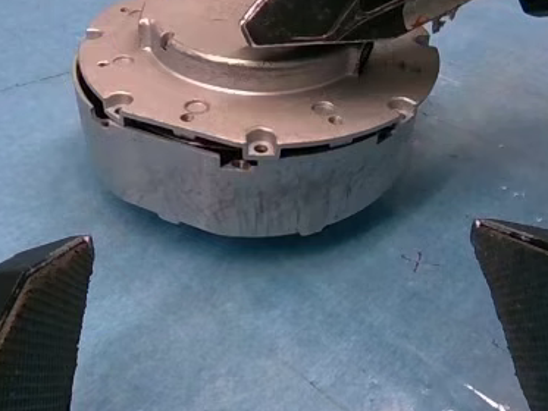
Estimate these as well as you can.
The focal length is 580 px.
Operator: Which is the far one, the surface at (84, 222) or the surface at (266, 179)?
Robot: The surface at (84, 222)
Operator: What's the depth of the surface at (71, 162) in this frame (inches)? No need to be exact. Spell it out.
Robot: Seven inches
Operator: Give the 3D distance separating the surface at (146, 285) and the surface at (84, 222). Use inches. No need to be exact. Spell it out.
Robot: One inch
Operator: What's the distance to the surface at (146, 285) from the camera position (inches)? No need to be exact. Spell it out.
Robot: Six inches
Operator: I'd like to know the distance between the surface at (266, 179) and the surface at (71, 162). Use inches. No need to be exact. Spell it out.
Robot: Three inches
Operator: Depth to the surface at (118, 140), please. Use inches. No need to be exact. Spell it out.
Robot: Five inches
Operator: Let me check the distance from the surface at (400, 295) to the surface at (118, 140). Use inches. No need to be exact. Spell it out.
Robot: Three inches
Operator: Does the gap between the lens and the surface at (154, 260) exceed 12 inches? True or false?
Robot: False
